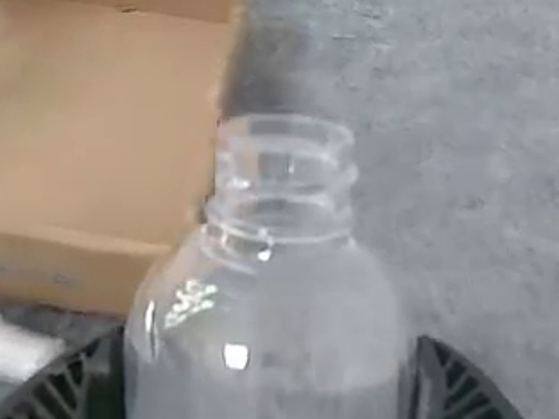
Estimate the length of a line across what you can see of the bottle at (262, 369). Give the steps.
Physical size ≈ 4.4 cm
Endpoints: (126, 367), (414, 373)
Apparent size = √((414 − 126)² + (373 − 367)²) = 288 px
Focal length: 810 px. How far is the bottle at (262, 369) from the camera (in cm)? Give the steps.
Depth = focal length × physical size ÷ apparent size = 810 × 4.4 ÷ 288 = 12.4 cm
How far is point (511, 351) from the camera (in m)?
0.265
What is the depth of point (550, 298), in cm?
27.4
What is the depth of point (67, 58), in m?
0.329
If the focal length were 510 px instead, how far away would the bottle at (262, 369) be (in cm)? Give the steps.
Depth = focal length × physical size ÷ apparent size = 510 × 4.4 ÷ 288 = 7.8 cm
